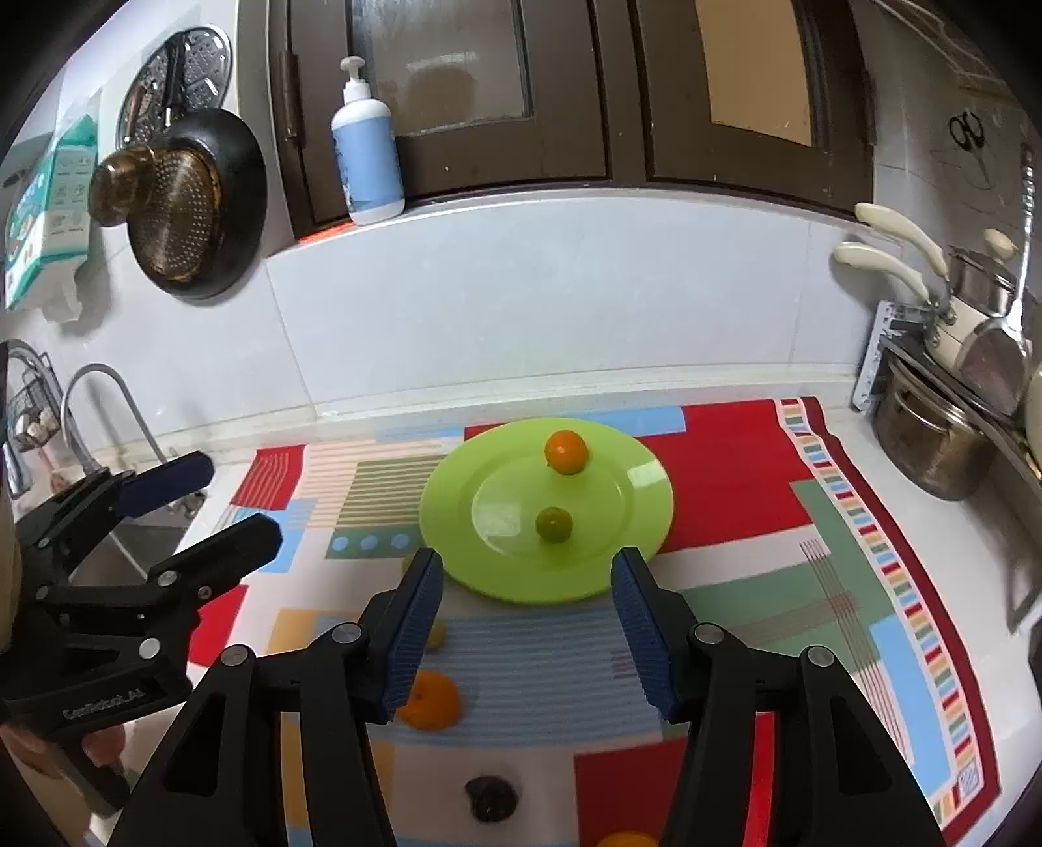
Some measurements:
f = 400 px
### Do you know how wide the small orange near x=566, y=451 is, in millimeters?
Best guess: 41 millimeters.

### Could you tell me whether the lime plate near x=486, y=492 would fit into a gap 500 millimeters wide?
yes

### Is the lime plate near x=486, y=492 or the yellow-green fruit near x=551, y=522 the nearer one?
The yellow-green fruit is nearer.

